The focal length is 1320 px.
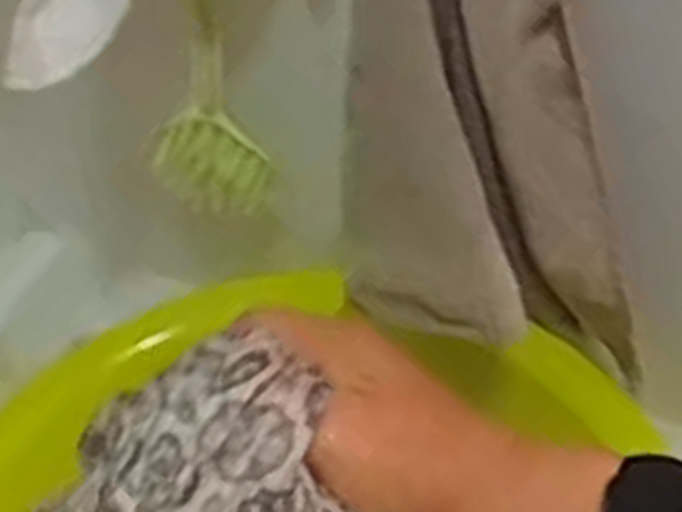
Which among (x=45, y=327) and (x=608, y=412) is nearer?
(x=608, y=412)

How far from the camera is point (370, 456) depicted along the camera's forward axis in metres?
0.391

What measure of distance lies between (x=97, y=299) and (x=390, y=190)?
0.269 m

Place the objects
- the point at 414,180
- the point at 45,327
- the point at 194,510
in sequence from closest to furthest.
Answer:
the point at 194,510
the point at 414,180
the point at 45,327

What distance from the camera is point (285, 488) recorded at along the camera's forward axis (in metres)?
0.380

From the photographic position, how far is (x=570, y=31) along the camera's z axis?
459mm

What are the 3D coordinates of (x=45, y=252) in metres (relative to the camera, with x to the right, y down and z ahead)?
(-0.158, -0.002, 0.723)

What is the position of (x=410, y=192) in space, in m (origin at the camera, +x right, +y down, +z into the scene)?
(0.027, -0.024, 0.507)

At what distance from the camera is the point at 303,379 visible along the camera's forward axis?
1.276 feet

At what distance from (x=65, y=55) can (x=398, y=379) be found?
0.591 ft

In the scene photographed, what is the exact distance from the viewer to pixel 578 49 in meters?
0.465

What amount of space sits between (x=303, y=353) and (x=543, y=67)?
145mm

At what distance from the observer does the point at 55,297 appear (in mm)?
726

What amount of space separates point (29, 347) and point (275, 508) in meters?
0.372

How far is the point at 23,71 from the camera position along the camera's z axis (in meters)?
0.479

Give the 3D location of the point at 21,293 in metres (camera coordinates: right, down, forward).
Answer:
(-0.170, 0.020, 0.718)

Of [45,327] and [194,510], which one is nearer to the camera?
[194,510]

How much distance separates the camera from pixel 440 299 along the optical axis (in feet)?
1.747

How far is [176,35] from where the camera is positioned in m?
0.603

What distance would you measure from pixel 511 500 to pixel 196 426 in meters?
0.094

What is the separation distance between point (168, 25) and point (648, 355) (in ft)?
0.893

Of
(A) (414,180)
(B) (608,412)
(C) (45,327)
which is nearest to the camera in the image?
(A) (414,180)

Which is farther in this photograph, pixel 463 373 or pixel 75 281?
pixel 75 281
